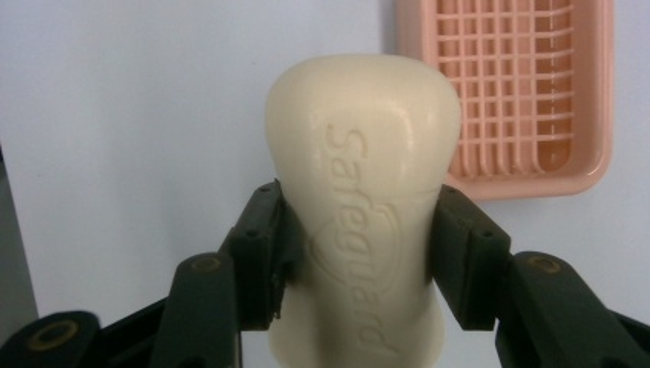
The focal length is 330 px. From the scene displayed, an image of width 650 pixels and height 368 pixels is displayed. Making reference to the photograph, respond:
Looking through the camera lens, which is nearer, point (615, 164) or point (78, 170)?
point (78, 170)

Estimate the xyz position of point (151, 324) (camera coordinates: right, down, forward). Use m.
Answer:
(-0.034, 0.028, 0.065)

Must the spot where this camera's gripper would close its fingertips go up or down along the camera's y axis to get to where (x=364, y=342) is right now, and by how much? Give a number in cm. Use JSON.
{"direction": "down", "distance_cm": 3.4}

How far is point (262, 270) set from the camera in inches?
2.78

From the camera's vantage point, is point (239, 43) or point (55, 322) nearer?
point (55, 322)

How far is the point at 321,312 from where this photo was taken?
3.38 inches

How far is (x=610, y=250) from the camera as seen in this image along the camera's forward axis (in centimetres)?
18.7

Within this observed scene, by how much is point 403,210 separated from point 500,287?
26mm

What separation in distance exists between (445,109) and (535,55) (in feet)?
0.36

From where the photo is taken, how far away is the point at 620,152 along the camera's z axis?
0.18 m

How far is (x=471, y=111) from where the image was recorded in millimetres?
159

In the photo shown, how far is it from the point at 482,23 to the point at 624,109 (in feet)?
0.32

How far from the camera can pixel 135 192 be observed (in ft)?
0.54

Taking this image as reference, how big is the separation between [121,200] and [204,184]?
41mm

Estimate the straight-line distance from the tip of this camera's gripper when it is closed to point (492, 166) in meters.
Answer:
0.09

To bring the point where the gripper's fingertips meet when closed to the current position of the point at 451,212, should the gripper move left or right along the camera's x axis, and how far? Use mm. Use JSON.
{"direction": "right", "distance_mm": 22}

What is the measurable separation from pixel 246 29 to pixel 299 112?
105mm

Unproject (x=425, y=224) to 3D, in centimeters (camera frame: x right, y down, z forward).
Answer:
(2.6, 1.0, 8.5)

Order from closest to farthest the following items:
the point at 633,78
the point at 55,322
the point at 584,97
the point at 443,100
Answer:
the point at 55,322
the point at 443,100
the point at 584,97
the point at 633,78

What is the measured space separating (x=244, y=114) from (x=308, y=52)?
44mm

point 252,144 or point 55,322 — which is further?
point 252,144

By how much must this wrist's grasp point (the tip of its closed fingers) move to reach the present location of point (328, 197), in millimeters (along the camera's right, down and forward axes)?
(-8, -3, -32)

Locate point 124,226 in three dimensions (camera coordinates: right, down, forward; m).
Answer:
(-0.100, 0.021, 0.166)

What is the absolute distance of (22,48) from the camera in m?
0.15

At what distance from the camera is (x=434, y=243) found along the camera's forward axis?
0.09 meters

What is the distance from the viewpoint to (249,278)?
0.233 ft

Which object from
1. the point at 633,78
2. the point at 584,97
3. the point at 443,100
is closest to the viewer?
the point at 443,100
